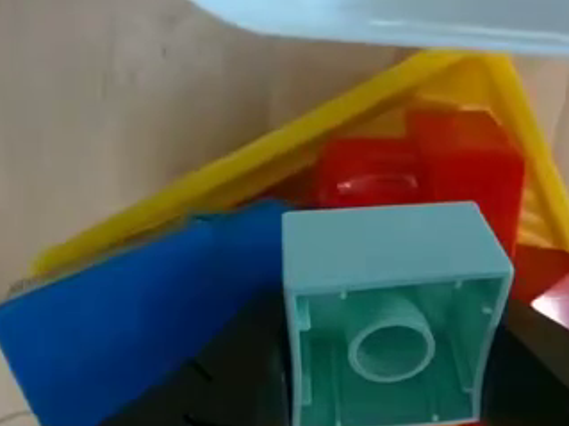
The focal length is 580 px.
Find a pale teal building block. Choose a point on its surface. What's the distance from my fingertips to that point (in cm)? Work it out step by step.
Where the fingertips would meet: at (389, 316), depth ≈ 10.9 cm
Pale teal building block: at (398, 268), depth ≈ 8.1 cm
Forward = object depth - fingertip depth = 8.1 - 10.9 = -2.8 cm
Right of the fingertips ≈ -0.1 cm
Down from the fingertips ≈ -1.1 cm
Total distance = √(forward² + right² + down²) = √((-2.8)² + (-0.1)² + (-1.1)²) = 3.0 cm
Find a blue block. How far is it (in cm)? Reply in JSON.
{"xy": [97, 334], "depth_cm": 10.1}
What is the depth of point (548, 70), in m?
0.174
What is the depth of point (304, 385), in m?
0.090
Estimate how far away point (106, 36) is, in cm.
16.4
